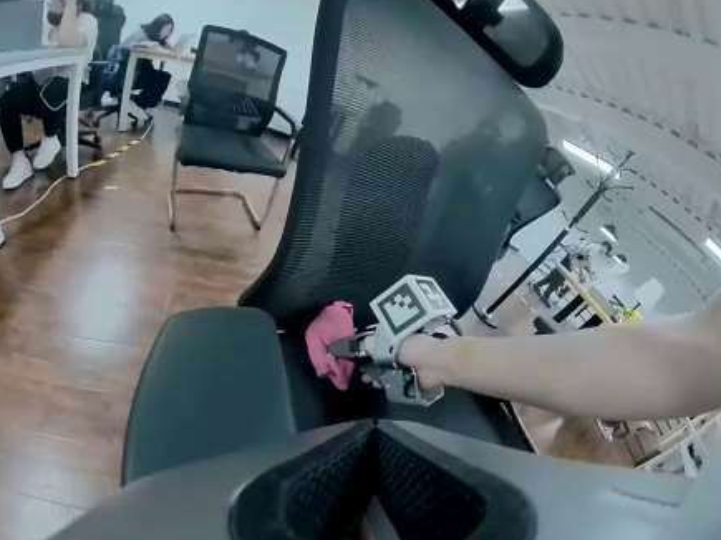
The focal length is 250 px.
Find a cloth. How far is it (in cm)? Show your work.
Pixel: (327, 337)
Endpoints: (328, 379), (331, 303)
Apparent size = sqrt((331 - 328)^2 + (379 - 303)^2) = 76 px
Physical size: about 11.7 cm
Distance = focal length * physical size / apparent size = 250 * 11.7 / 76 = 38.5 cm
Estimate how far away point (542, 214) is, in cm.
128.0
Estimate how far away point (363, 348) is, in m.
0.348
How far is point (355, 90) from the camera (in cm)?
22.6
